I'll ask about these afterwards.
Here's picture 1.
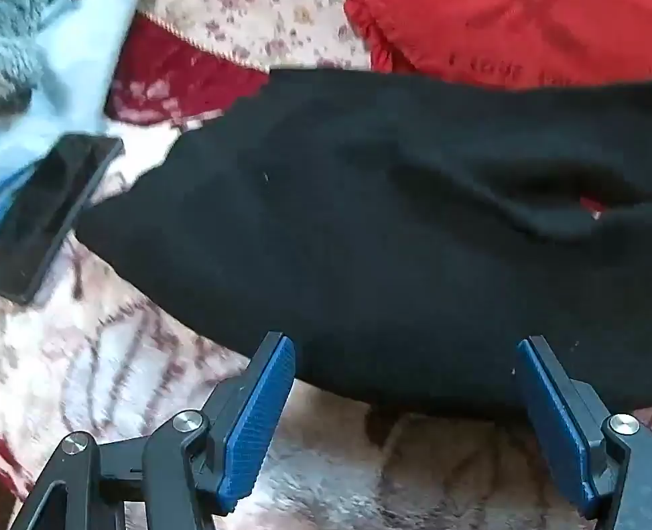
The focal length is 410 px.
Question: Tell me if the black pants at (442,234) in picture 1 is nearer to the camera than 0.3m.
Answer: yes

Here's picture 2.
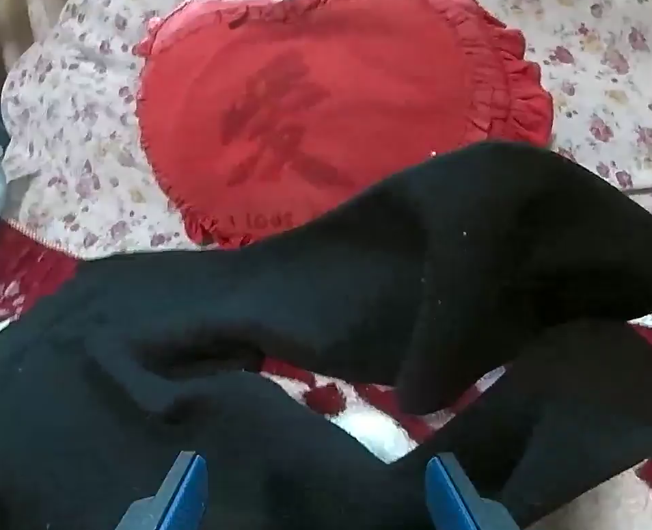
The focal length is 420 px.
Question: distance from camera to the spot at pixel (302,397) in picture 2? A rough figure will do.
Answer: about 0.22m

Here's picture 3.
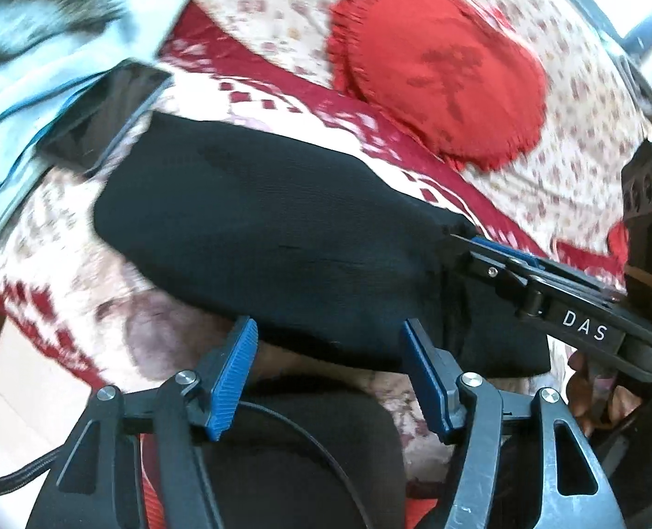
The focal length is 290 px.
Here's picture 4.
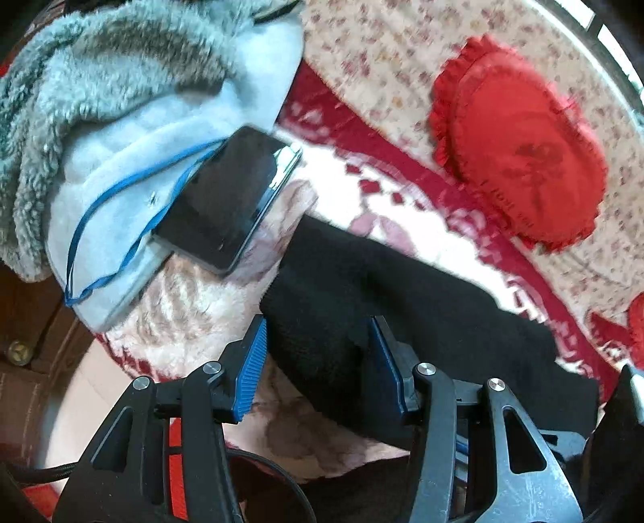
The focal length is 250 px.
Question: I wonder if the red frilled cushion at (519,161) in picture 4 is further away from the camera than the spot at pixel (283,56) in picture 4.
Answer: yes

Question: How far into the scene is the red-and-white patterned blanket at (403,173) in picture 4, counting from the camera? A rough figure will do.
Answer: about 0.28m

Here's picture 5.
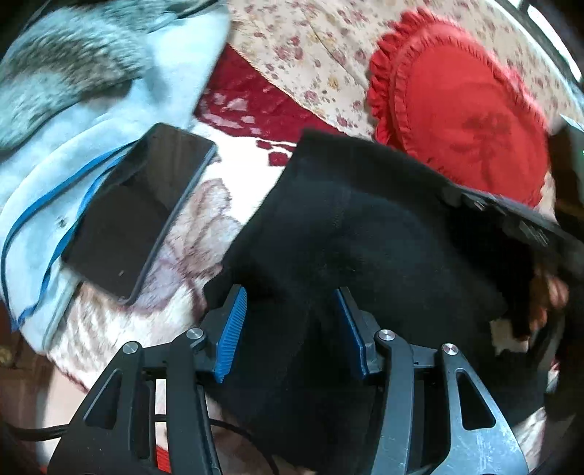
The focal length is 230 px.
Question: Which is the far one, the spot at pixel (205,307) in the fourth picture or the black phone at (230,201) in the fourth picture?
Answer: the black phone at (230,201) in the fourth picture

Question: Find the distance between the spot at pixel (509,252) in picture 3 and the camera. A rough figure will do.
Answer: about 0.16m

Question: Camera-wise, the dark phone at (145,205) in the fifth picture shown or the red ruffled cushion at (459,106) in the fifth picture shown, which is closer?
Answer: the dark phone

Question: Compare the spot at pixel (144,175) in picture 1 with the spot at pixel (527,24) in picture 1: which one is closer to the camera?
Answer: the spot at pixel (144,175) in picture 1

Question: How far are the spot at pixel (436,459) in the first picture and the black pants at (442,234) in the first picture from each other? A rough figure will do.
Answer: about 0.10m

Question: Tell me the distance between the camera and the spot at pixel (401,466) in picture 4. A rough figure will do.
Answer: about 0.14m

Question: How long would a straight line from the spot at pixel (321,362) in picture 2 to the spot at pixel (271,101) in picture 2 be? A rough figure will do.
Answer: about 0.25m

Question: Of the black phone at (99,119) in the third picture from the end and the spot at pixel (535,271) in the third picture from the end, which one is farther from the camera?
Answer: the black phone at (99,119) in the third picture from the end

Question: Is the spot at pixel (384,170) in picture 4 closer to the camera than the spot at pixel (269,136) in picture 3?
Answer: no

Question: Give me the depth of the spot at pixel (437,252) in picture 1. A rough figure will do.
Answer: about 0.18m

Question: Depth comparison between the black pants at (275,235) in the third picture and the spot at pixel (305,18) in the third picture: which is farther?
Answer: the spot at pixel (305,18) in the third picture

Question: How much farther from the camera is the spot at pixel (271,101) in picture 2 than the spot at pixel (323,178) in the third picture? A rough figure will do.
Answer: 0.17m

